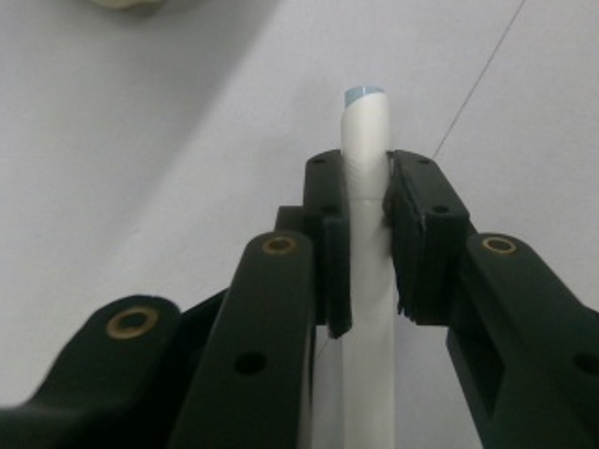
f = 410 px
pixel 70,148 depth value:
0.133 meters.
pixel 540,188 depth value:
0.131 meters.
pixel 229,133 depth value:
0.133 meters.
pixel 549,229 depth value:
0.129 meters.
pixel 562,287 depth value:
0.064 meters.
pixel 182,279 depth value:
0.127 meters.
